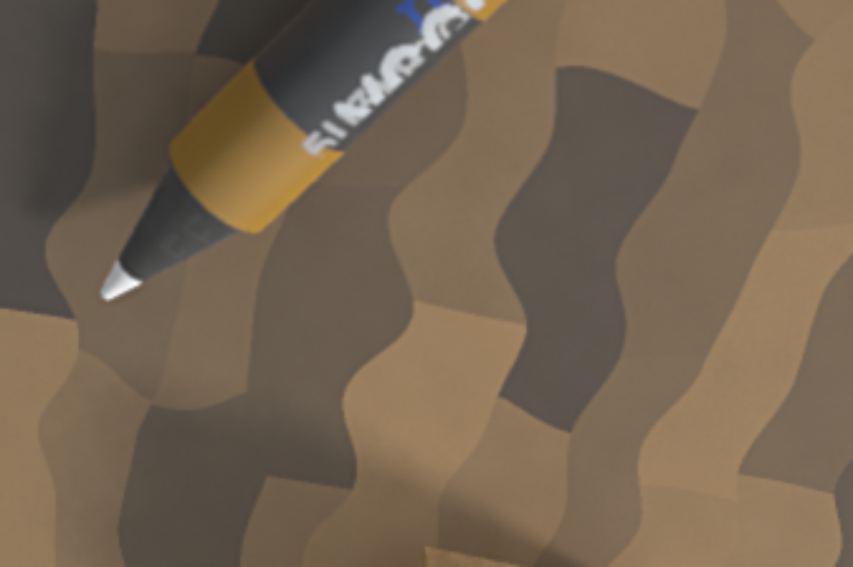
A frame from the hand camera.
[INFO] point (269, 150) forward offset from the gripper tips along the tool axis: 6.0 cm
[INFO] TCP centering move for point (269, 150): 3.2 cm left; 1.0 cm up
